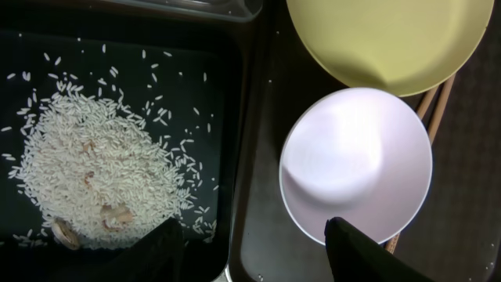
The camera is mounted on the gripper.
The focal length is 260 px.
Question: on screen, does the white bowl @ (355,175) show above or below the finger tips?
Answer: above

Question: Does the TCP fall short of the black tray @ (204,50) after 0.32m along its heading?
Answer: nope

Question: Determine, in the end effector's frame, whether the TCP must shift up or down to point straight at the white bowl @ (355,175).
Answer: down

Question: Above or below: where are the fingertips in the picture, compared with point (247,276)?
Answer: above

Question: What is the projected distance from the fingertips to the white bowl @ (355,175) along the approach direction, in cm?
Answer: about 12.5cm

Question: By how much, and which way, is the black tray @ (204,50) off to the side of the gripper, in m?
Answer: 0.038m left

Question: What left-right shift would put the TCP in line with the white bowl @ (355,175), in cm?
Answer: 9.5cm right

